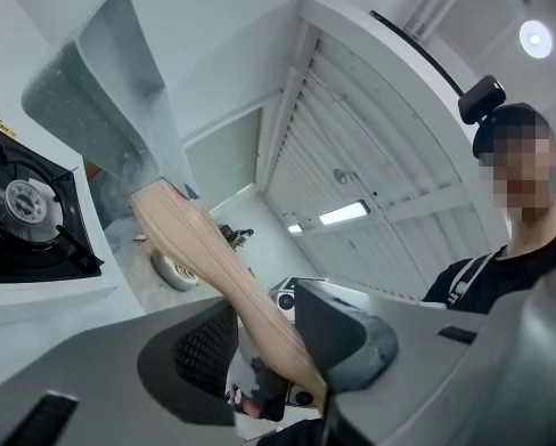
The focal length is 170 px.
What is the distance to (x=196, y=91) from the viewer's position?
1.06 m

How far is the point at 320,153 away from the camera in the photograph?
2.34 meters

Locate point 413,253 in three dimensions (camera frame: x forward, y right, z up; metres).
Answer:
(2.025, 1.827, -0.461)

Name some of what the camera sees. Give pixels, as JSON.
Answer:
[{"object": "handle", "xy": [211, 251]}]

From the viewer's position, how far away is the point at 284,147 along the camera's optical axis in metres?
3.06

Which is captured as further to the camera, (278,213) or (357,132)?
(278,213)

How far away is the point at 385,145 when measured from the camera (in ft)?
4.72

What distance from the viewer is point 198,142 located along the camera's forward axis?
6.344ft

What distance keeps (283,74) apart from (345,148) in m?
1.14

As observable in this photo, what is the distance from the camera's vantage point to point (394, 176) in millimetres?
1577

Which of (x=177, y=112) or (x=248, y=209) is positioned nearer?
(x=177, y=112)

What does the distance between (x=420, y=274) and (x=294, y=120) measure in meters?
2.93

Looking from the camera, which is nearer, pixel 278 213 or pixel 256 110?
pixel 256 110

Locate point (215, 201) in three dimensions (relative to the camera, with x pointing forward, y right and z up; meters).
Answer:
(4.384, -1.660, 0.560)

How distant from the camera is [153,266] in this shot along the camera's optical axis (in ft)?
6.98

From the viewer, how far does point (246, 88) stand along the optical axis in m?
1.37

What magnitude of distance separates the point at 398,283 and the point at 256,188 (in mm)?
4203

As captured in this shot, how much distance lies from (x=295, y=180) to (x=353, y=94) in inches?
90.96
